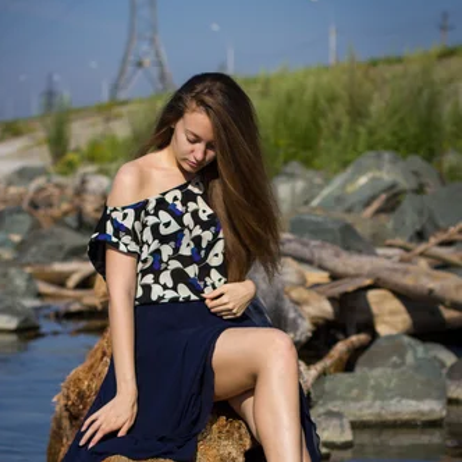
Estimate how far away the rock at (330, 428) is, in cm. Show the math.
Edges: (332, 409), (332, 449)
Physical span ≈ 23.9 cm
Span in the image = 449 − 409 = 40 px
Focal length ≈ 1220 px
Distance from the camera = focal length × physical span ÷ span in the image = 1220 × 23.9 ÷ 40 = 729.0 cm
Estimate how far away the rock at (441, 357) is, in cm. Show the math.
Edges: (427, 342), (451, 366)
Physical span ≈ 25.9 cm
Span in the image = √((451 − 427)² + (366 − 342)²) = 34 px
Distance from the camera = focal length × physical span ÷ span in the image = 1220 × 25.9 ÷ 34 = 929.4 cm
